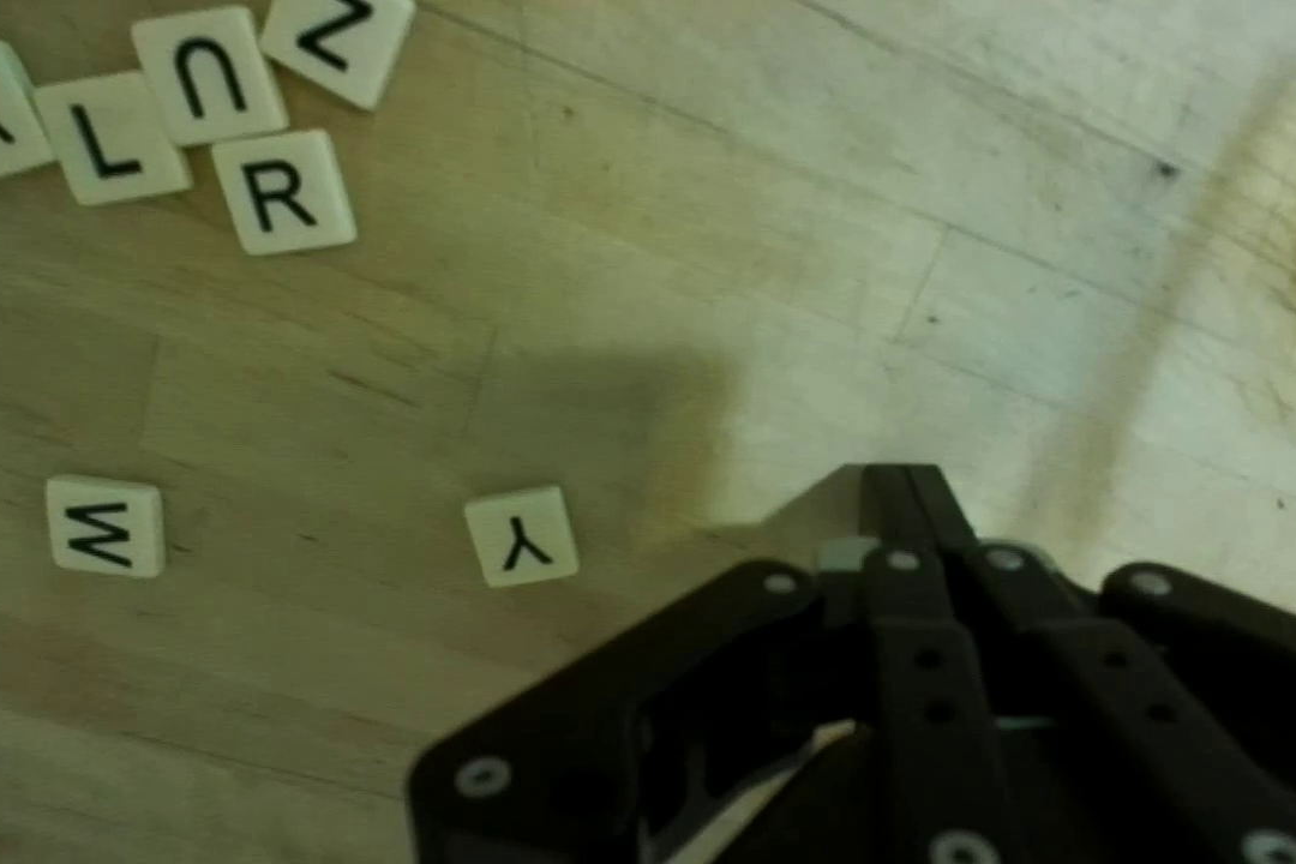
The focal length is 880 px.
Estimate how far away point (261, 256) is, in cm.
15.4
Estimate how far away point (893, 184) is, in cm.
15.3
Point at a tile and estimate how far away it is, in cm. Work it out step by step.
Location: (211, 82)
Endpoints: (154, 95), (263, 57)
Apparent span = √((263 − 154)² + (95 − 57)²) = 115 px
Actual span ≈ 1.9 cm
Distance = focal length × actual span / apparent span = 880 × 1.9 / 115 = 14.5 cm
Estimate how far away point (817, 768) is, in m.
0.090
